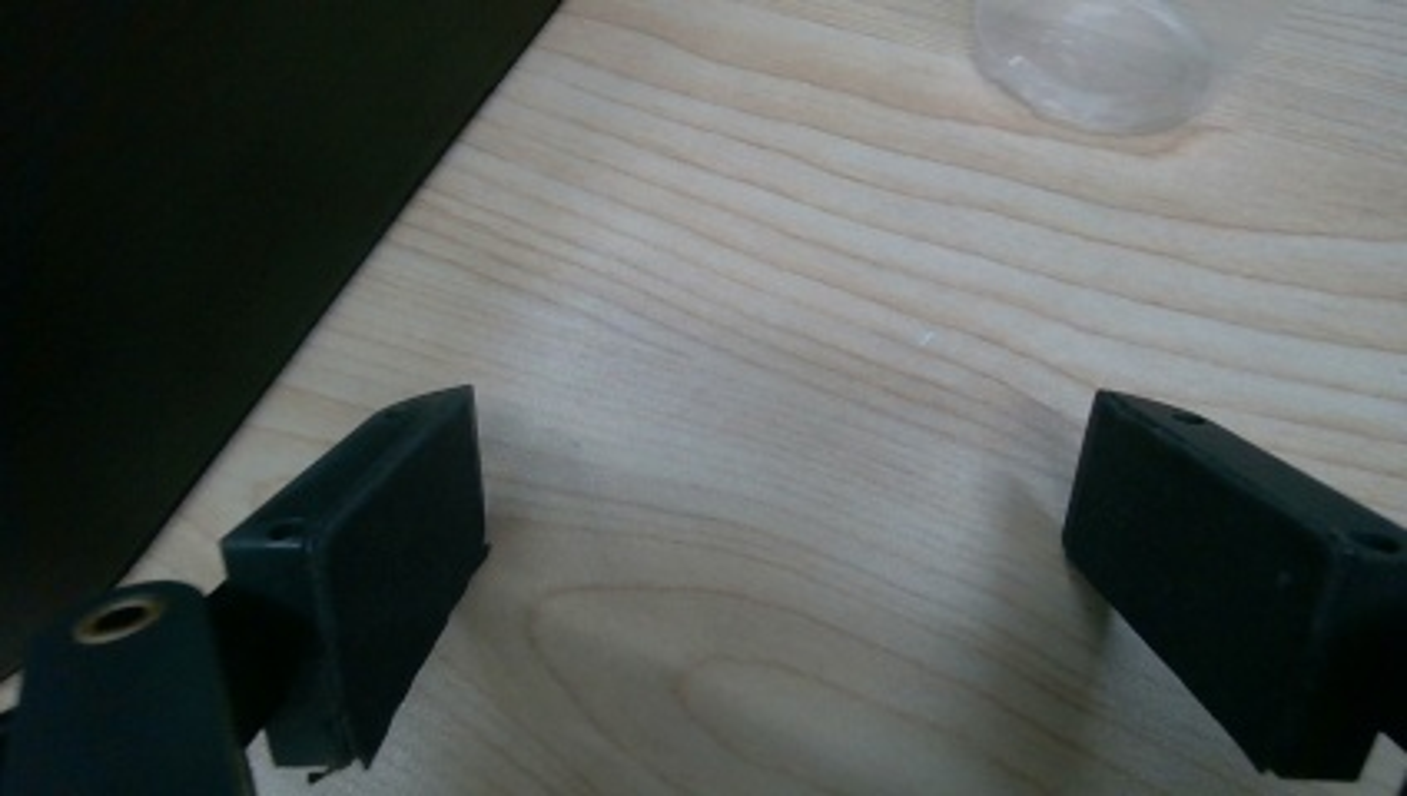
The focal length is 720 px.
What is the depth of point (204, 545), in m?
0.100
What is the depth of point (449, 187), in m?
0.131
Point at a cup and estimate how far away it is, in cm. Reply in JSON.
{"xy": [1116, 64], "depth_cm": 14.5}
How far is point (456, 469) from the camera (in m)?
0.082
